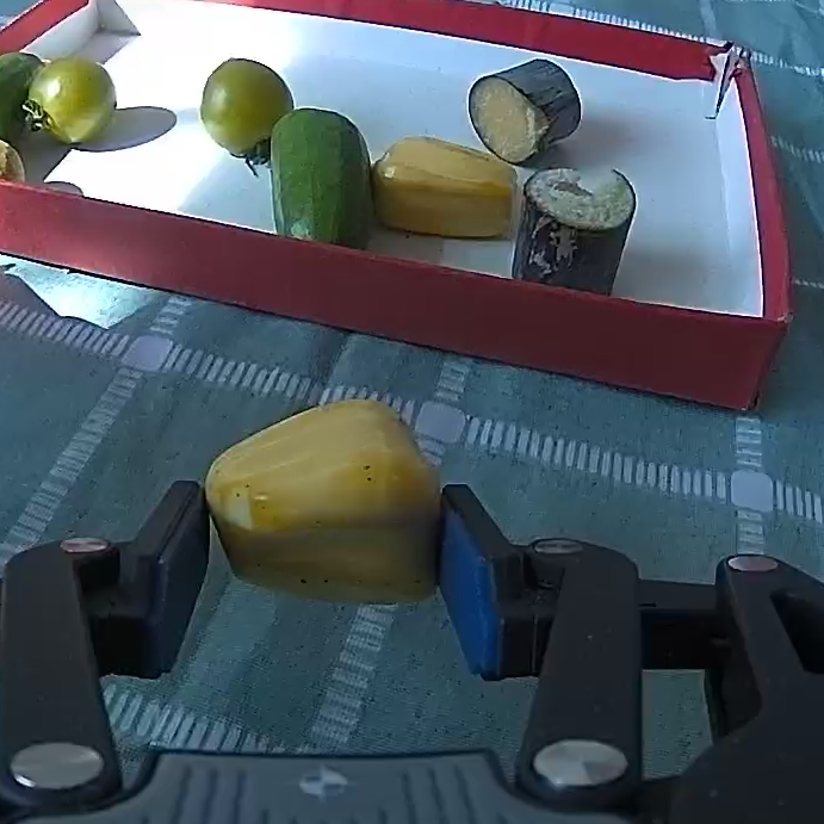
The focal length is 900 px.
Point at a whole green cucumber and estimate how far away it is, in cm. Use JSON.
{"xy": [317, 154], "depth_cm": 28.1}
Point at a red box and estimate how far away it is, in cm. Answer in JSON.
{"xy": [105, 230], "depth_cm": 27.0}
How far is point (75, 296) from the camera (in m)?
0.282
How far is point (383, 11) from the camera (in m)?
0.396
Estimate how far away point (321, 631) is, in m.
0.193
